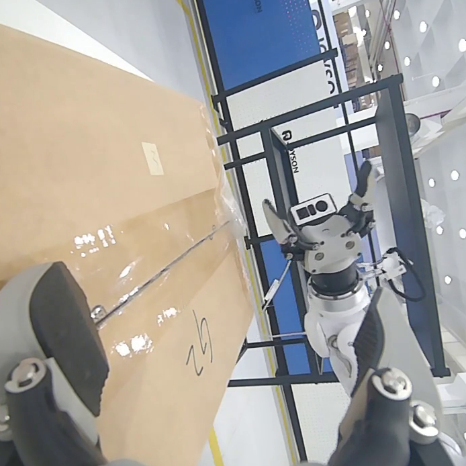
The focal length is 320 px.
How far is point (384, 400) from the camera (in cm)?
7.6
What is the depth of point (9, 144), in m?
0.134
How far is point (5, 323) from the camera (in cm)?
8.4
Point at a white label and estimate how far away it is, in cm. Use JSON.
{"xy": [152, 153], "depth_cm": 24.8}
